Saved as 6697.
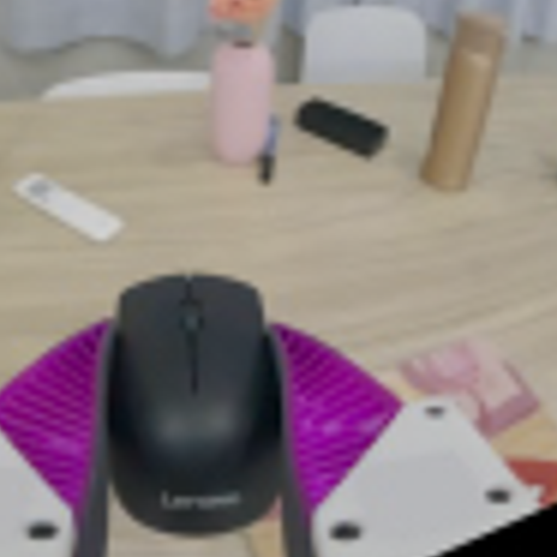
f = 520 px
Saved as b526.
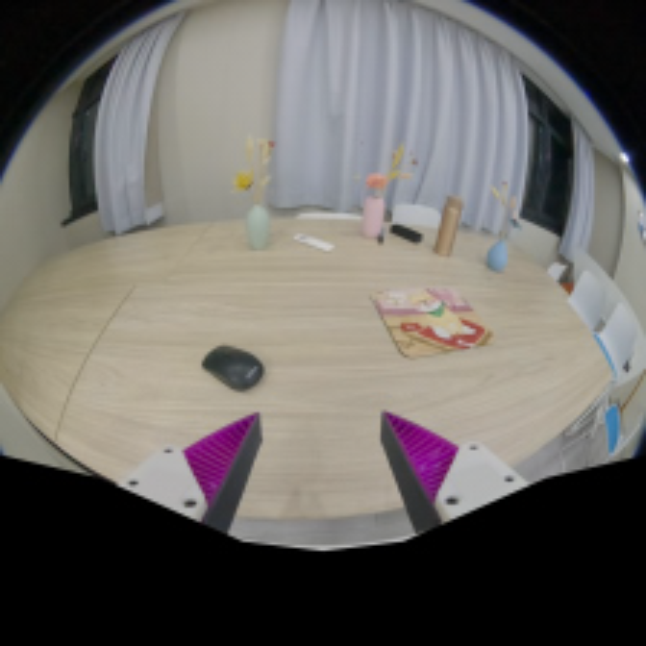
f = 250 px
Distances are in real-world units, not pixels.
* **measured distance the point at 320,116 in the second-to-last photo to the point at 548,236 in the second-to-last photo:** 33.9 cm
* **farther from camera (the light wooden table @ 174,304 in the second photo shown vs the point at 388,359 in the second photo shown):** the light wooden table @ 174,304 in the second photo shown
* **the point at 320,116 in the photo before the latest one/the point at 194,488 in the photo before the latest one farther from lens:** the point at 320,116 in the photo before the latest one
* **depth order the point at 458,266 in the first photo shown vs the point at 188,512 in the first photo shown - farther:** the point at 458,266 in the first photo shown
